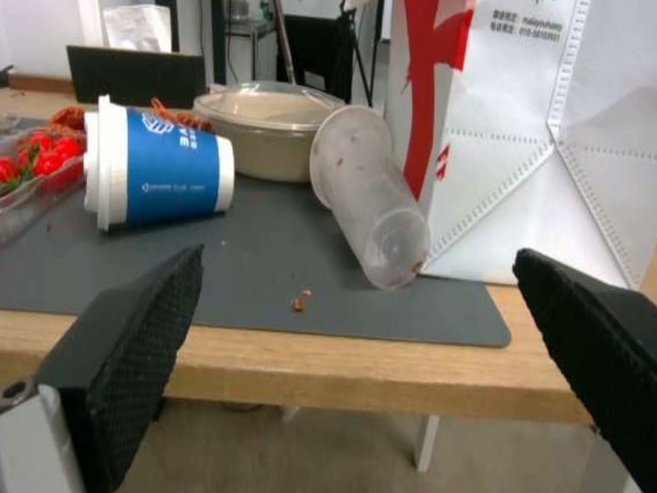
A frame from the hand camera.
Q: Find the distance between the takeout bag at <612, 116> and the camera. [millimetres] Reply in plain English.
A: Measured from the camera, the takeout bag at <612, 116> is 280 millimetres away.
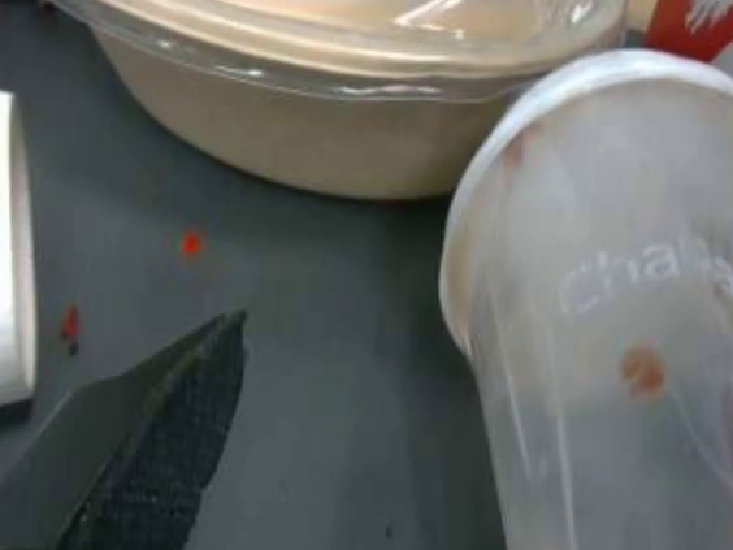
Q: Find the distance between pixel <259, 382> and the camera. [millimetres] Reply in plain English.
A: Measured from the camera, pixel <259, 382> is 165 millimetres away.
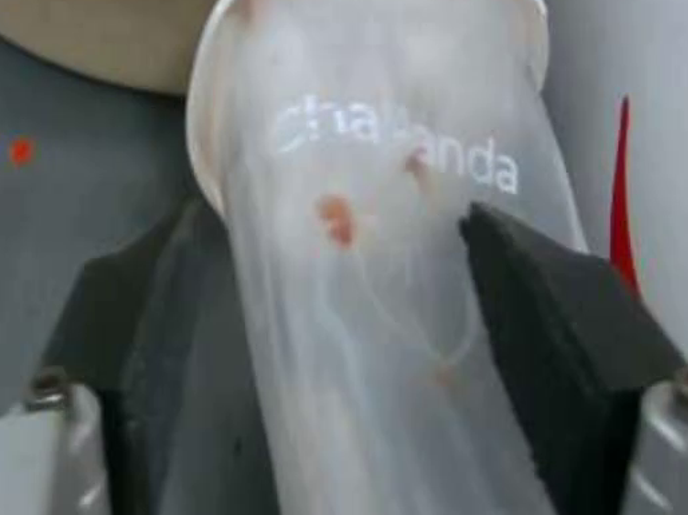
Q: Find the distance between pixel <138, 60> and the camera. [millimetres] Reply in plain English.
A: Measured from the camera, pixel <138, 60> is 195 millimetres away.
